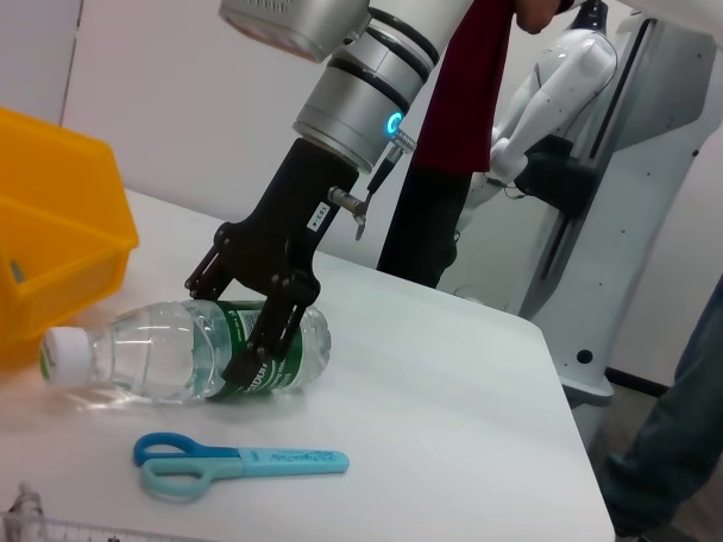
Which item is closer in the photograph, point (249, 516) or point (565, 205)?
point (249, 516)

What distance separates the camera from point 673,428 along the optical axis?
1.444 meters

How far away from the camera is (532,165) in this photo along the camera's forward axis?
198.6 cm

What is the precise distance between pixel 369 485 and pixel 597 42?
170.2 cm

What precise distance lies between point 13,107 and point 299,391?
20.06 inches

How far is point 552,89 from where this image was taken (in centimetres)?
187.5

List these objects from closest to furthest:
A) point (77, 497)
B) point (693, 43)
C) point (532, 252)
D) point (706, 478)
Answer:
point (77, 497) < point (706, 478) < point (693, 43) < point (532, 252)

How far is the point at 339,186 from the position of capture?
44.9 centimetres

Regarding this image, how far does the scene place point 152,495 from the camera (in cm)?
35.8

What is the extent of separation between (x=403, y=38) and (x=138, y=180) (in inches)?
19.69

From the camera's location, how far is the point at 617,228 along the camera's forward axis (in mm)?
2000

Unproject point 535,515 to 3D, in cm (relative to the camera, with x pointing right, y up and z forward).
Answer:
(10.7, -15.0, 44.8)

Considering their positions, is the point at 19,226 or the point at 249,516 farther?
the point at 19,226

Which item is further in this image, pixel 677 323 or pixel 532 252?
pixel 677 323

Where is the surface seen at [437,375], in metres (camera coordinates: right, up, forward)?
(0.063, -0.087, 0.603)

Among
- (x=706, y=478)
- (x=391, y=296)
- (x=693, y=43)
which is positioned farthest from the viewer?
(x=693, y=43)

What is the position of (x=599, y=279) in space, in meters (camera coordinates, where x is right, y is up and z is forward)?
(0.668, -0.025, 2.048)

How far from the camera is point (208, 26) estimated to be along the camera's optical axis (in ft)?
2.645

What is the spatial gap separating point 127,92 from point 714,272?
2674 millimetres

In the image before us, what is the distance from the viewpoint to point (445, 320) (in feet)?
2.432

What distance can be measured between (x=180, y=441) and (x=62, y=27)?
0.587 metres

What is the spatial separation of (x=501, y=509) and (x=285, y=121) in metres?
0.526

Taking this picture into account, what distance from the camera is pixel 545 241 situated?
6.918 feet
